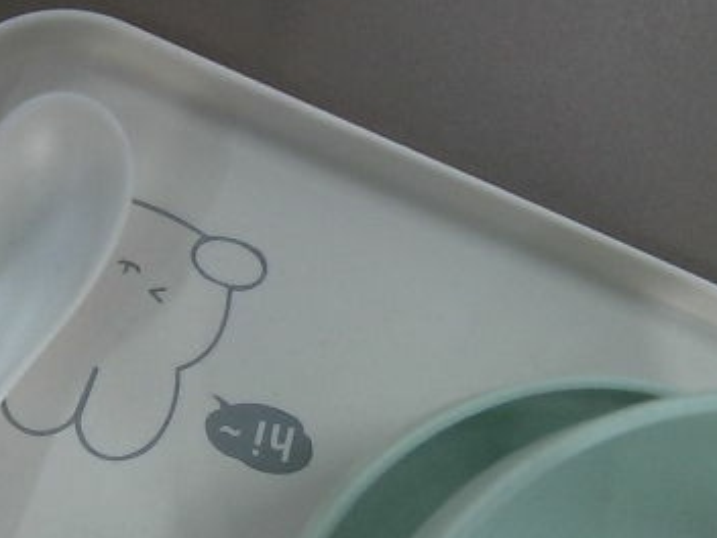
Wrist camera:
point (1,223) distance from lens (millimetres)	211
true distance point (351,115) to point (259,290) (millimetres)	51
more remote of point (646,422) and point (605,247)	point (605,247)
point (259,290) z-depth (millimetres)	238
